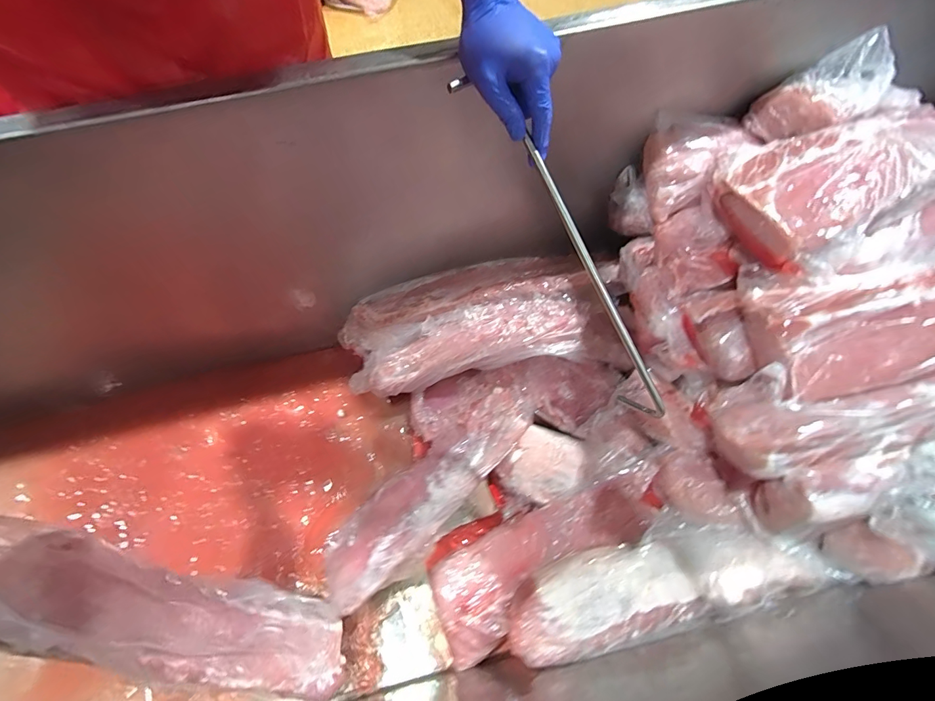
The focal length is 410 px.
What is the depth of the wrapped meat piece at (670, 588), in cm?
54.1
